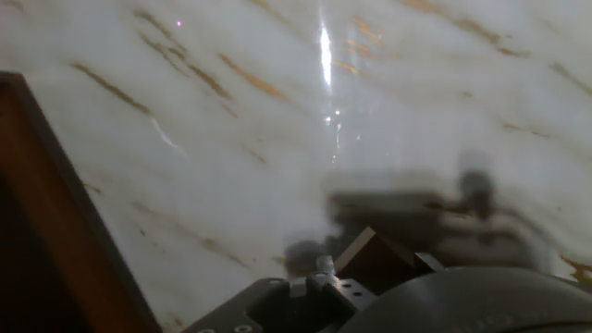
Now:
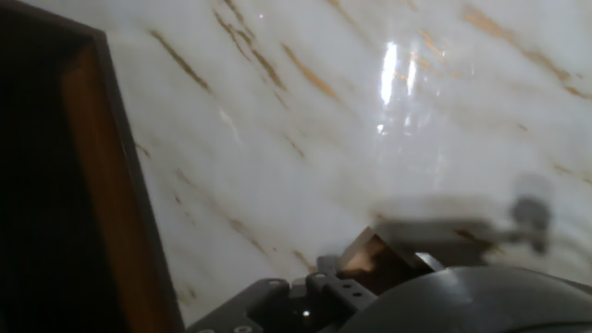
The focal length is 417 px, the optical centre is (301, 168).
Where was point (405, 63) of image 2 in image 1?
[345, 52]
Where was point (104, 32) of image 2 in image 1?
[20, 74]
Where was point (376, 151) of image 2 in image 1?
[333, 143]
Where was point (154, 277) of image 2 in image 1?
[135, 316]
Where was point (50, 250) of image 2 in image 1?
[16, 313]
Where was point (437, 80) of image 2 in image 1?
[379, 64]
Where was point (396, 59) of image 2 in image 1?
[335, 50]
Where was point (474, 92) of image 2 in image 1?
[414, 69]
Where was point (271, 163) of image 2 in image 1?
[232, 175]
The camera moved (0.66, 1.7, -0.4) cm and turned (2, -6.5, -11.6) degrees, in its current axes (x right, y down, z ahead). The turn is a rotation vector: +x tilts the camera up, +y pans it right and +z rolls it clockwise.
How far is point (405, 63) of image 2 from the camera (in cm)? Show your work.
Match in image 1: (345, 52)
Lens distortion: small
With the camera's turn undone = (345, 52) rotated by (-2, 6.5, 11.6) degrees = (414, 81)
Shift in y = 81 - 63 = 18 px
Pixels from centre = 81 - 168 = -87 px
Depth = (focal length * move down - pixels from centre * move ahead) / shift = (417 * 1.7 - (-87) * (-0.4)) / 18 = (708.9 - 34.8) / 18 = 674.1 / 18 = 37.5 cm
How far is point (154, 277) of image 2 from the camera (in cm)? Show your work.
Match in image 1: (135, 316)
Lens distortion: small
With the camera's turn undone = (135, 316) rotated by (-2, 6.5, 11.6) degrees = (159, 295)
Shift in y = 295 - 277 = 18 px
Pixels from centre = 295 - 168 = 127 px
Depth = (focal length * move down - pixels from centre * move ahead) / shift = (417 * 1.7 - 127 * (-0.4)) / 18 = (708.9 - (-50.8)) / 18 = 759.7 / 18 = 42.2 cm
